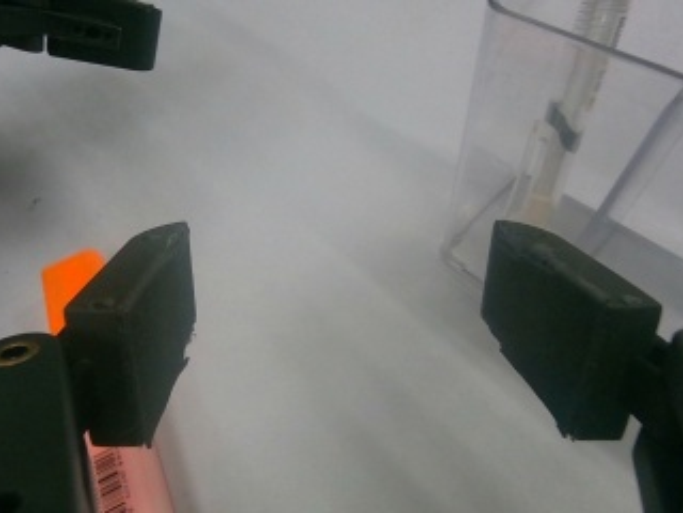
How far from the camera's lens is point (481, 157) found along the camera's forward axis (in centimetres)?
13.3

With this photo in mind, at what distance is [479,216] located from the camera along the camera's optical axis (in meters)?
0.153

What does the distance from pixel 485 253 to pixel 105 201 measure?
170mm

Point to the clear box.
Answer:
(602, 137)

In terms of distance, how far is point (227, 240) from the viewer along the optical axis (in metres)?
0.197

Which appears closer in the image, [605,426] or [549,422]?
[605,426]

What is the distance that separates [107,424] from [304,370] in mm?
100

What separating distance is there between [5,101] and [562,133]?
29.4 centimetres

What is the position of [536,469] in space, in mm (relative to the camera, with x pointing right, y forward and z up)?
(59, 145, -65)

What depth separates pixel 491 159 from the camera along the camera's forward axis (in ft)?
0.428

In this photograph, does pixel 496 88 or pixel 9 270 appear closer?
pixel 496 88

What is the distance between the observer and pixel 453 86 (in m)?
0.239

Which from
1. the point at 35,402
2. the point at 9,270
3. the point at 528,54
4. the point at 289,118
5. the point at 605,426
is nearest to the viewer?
the point at 35,402

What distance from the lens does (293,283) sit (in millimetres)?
184

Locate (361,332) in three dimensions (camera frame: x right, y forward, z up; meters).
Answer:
(0.007, 0.172, -0.028)

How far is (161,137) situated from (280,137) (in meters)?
0.064

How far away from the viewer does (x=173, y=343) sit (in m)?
0.083

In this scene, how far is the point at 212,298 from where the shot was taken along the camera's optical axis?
0.182 metres
